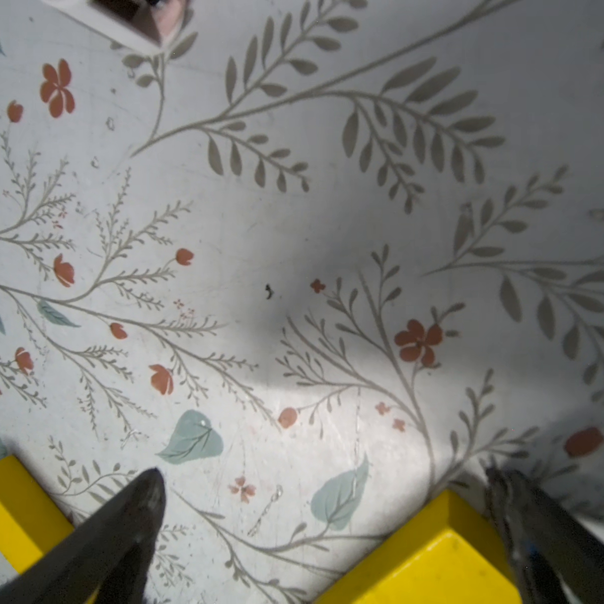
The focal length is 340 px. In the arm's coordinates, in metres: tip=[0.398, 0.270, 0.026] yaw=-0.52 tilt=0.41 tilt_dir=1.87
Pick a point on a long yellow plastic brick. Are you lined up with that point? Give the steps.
Long yellow plastic brick: pixel (8, 504)
Spot straight below the gripper: (353, 457)
Error right in the picture ≈ -0.159 m
Error up in the picture ≈ -0.050 m
Picture right, in the arm's axes = (cos(yaw), sin(yaw)) = (cos(-0.52), sin(-0.52)) = (0.868, -0.497)
Picture up, in the arm's axes = (-sin(yaw), cos(yaw)) = (0.497, 0.868)
Move = error right * picture right + error up * picture up = -0.159 * (0.868, -0.497) + (-0.050) * (0.497, 0.868) = (-0.163, 0.036) m
New position = tip + move = (0.398, 0.270) + (-0.163, 0.036) = (0.235, 0.306) m
Distance to move = sqrt((-0.163)^2 + 0.036^2) = 0.167 m
Lined up (within 0.02 m)? 0.167 >= 0.02, so no
